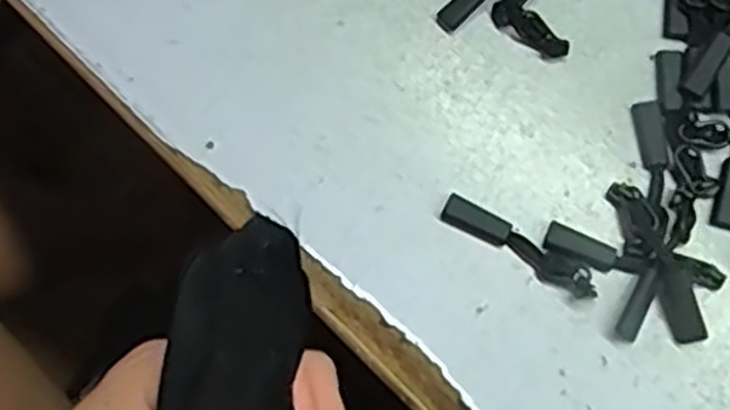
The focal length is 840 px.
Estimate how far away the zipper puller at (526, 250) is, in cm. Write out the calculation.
Edges: (443, 205), (596, 292)
Actual size ≈ 5.9 cm
Apparent size = √((596 − 443)² + (292 − 205)²) = 176 px
Depth = focal length × actual size / apparent size = 840 × 5.9 / 176 = 28.2 cm
